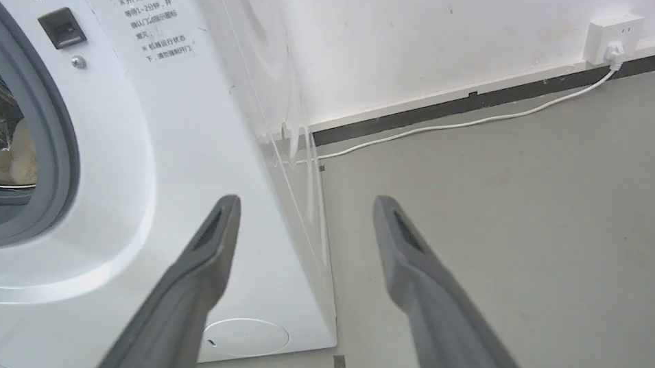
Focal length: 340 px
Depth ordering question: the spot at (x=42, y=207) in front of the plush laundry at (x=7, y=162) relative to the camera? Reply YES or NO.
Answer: YES.
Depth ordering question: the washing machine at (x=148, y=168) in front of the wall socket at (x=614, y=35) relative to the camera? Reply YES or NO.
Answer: YES.
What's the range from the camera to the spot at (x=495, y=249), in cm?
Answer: It's roughly 57.0 centimeters from the lens.
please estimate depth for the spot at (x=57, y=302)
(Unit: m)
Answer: Its depth is about 0.354 meters.
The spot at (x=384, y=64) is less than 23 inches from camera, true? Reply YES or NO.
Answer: NO.
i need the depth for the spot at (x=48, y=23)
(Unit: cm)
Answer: Looks like 19.5 centimeters.
